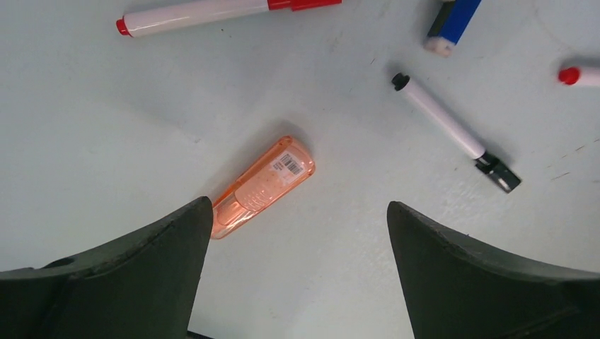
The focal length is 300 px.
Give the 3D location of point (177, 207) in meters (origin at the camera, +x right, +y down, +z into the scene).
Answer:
(-0.079, 0.024, 0.192)

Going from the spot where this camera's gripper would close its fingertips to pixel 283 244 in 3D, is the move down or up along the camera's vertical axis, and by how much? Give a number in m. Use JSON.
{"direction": "down", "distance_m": 0.033}

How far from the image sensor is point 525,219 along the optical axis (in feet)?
0.70

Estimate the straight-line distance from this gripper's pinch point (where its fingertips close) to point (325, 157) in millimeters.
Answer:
45

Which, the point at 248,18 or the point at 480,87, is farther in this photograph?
the point at 480,87

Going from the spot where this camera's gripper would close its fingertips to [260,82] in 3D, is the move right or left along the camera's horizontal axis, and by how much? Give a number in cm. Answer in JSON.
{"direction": "left", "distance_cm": 2.1}

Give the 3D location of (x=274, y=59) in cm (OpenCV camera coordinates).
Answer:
(-1.4, -5.7, 15.7)

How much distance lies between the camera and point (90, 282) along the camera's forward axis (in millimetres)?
65

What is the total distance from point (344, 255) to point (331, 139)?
0.293 feet

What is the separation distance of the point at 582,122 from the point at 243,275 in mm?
241

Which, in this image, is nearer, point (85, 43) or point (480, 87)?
point (85, 43)

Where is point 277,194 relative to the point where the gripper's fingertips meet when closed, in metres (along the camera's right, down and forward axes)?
(-0.013, -0.004, 0.028)

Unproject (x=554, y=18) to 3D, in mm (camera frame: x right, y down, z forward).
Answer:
(131, -79, 156)

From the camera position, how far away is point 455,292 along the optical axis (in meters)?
0.09

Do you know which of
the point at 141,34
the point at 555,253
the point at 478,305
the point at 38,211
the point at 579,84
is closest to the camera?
the point at 478,305

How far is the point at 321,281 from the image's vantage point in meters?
0.23

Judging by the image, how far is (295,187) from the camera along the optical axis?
0.19 metres

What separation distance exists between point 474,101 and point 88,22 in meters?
0.21

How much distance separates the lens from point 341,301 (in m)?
0.24

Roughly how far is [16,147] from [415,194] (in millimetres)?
238

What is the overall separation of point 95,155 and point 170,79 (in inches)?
2.56

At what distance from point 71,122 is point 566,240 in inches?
13.31

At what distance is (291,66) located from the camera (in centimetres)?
15.9

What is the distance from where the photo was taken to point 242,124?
0.561 feet

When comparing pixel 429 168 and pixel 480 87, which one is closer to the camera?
pixel 480 87

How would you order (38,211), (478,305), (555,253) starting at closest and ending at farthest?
(478,305)
(38,211)
(555,253)

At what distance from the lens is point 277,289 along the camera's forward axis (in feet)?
0.75
